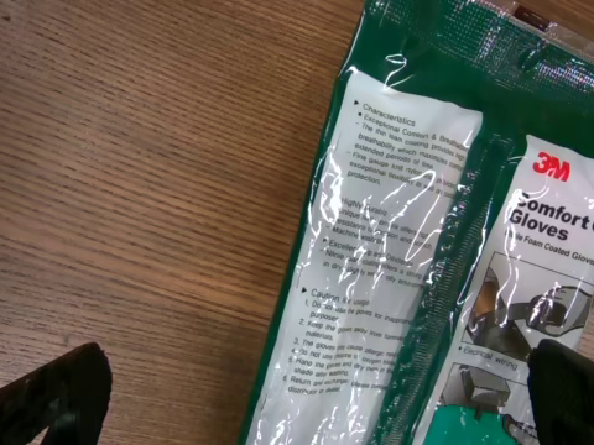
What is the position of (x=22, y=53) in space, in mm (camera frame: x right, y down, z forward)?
(-90, -55, 136)

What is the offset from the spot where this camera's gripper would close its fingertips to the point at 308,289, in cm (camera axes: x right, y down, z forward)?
(0.0, -1.0, 4.7)

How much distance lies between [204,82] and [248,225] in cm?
5.4

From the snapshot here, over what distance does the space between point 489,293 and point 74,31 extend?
0.177m

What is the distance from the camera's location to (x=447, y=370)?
15.7cm

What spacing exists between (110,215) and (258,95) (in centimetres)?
6.7

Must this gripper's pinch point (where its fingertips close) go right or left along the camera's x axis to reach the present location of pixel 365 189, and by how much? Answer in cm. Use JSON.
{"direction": "right", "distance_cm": 2.0}

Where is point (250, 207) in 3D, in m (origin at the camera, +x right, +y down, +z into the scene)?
(-0.017, -0.006, 0.151)

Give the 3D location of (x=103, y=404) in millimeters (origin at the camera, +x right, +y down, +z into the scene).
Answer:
(-44, 42, 94)

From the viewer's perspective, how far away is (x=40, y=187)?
0.463 feet

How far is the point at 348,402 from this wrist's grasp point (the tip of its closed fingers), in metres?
0.068

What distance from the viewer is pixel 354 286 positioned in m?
0.145

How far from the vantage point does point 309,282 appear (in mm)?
142

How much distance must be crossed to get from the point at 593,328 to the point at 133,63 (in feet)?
0.732

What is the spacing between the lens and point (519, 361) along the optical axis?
156 millimetres

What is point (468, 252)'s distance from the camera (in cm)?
15.1

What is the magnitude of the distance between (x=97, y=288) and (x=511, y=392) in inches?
6.51

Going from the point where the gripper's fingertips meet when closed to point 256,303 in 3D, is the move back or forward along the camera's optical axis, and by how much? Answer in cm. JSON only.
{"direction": "forward", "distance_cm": 6.0}

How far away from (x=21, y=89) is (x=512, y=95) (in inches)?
6.90

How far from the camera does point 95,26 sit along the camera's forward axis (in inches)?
5.44

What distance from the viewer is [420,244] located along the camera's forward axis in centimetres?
14.8

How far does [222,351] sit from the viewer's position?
156 mm
